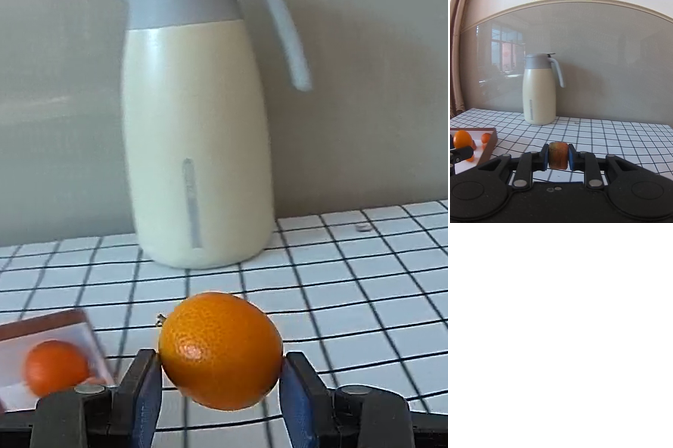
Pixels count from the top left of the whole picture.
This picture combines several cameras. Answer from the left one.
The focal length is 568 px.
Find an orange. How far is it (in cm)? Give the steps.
Location: (221, 352)
Opposite edges: (179, 304), (262, 399)
Size in pixels = √((262 − 179)² + (399 − 304)²) = 126 px
Physical size ≈ 3.4 cm
Distance = focal length × physical size / size in pixels = 568 × 3.4 / 126 = 15.3 cm
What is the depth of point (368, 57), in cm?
59.2
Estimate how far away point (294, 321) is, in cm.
42.8
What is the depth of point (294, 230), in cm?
58.9
